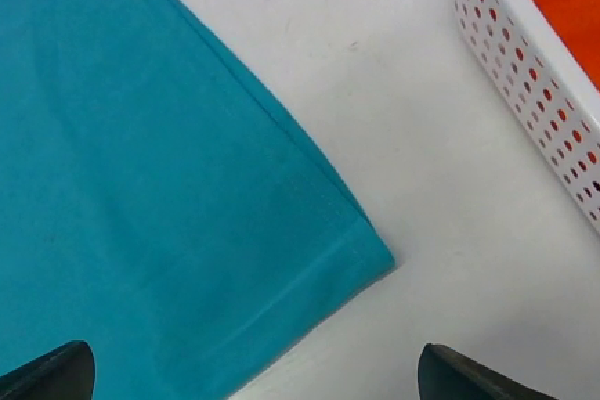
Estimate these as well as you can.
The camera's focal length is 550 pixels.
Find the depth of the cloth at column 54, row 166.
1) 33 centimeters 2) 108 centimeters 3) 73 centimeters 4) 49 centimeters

1

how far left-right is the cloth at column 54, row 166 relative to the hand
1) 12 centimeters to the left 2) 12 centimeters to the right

1

